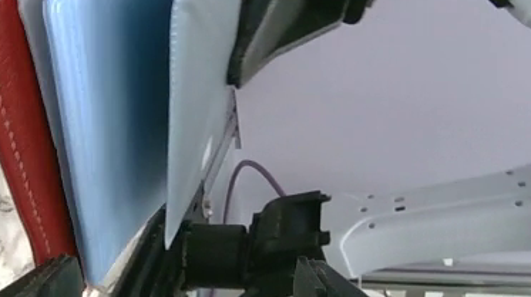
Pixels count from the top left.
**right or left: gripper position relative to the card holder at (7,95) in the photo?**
right

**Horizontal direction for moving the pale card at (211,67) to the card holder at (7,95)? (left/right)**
left

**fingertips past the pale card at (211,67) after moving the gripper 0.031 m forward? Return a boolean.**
False

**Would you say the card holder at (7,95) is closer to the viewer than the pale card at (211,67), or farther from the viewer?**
closer

